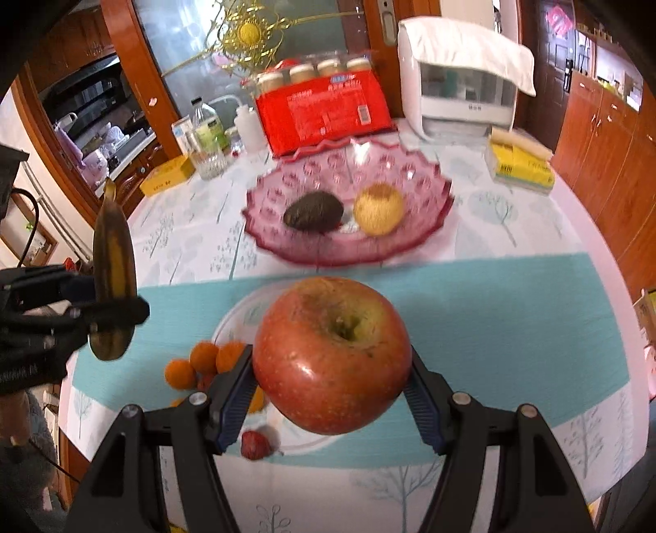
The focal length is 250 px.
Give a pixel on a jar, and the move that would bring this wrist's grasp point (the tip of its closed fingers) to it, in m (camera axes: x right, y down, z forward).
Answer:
(207,135), offset (-0.329, -0.432, 0.406)

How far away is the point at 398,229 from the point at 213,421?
30.3cm

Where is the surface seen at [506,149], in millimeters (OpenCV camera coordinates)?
(335, -251, 337)

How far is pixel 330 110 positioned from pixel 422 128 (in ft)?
0.666

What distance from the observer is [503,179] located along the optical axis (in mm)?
358

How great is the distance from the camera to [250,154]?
0.569 meters

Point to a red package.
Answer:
(328,111)

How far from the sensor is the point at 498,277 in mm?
270

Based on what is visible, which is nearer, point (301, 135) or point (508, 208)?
point (508, 208)

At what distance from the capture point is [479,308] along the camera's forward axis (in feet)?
0.836

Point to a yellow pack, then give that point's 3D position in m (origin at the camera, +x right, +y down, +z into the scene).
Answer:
(519, 166), at (0.344, -0.209, 0.320)

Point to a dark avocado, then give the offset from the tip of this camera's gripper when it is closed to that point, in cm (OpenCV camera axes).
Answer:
(314,211), offset (-2.0, -12.8, 18.6)

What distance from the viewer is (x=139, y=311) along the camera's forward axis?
0.373 ft

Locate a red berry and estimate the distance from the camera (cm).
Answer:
(256, 445), 19.1 cm

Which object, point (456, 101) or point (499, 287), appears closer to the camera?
point (499, 287)

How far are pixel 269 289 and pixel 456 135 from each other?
0.517 meters

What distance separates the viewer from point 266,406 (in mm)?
237

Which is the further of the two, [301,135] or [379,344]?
[301,135]

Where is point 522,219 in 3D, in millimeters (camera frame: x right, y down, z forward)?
(319, -103, 312)

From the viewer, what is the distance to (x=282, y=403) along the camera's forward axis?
0.081 metres

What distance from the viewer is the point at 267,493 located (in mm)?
182

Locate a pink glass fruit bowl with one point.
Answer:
(422,230)

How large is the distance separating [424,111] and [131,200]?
1.659 meters
